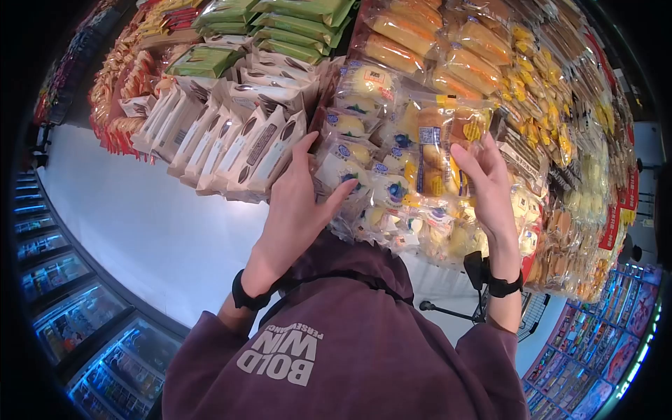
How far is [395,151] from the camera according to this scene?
310mm

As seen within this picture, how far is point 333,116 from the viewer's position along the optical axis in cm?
28.9

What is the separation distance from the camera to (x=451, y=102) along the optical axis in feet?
0.623

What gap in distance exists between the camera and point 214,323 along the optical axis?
0.238m

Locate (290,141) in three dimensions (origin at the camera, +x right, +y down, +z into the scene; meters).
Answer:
(-0.069, -0.095, 0.258)

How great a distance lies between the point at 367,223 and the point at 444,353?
222mm

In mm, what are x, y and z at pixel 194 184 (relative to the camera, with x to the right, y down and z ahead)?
(-211, -45, 250)

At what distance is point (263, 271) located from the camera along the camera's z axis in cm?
23.5

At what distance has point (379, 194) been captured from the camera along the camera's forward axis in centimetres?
30.9

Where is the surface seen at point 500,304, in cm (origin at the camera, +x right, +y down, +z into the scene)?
(23.6, 13.3, 24.3)

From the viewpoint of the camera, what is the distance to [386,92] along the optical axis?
26.0 cm

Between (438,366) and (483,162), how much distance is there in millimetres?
234

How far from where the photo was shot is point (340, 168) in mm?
260

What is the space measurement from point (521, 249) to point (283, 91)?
565 mm

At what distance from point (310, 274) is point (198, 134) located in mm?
306

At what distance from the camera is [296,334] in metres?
0.196

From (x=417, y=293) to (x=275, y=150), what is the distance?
4.601 feet

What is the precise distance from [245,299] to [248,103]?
0.279 metres
